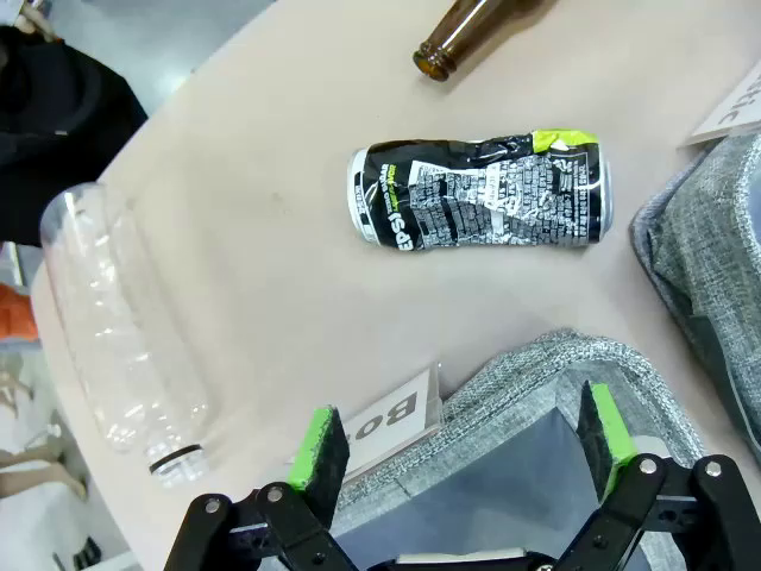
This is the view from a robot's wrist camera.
I'm wondering whether the dark can near (482, 196) is less wide than 0.024 meters.
A: Yes
B: No
Answer: B
